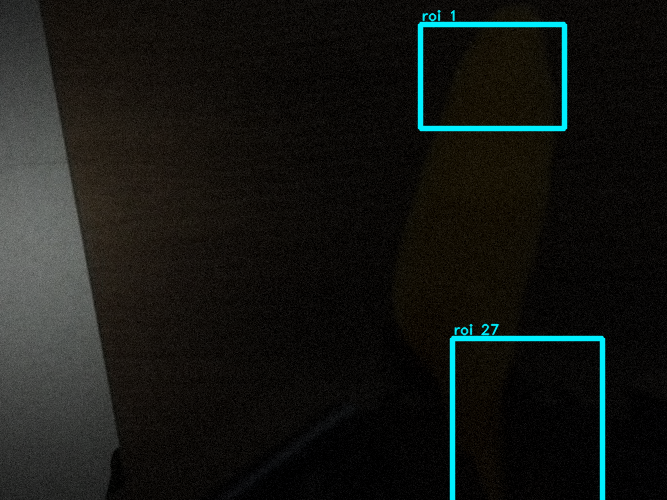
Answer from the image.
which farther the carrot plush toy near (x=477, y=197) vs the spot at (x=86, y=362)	the spot at (x=86, y=362)
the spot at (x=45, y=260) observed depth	1015 millimeters
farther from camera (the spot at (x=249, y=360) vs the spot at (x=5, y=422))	the spot at (x=5, y=422)
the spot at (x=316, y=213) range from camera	218 millimeters
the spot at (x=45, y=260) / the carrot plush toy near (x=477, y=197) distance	984 millimeters
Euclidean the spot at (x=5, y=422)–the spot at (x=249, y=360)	1027 millimeters
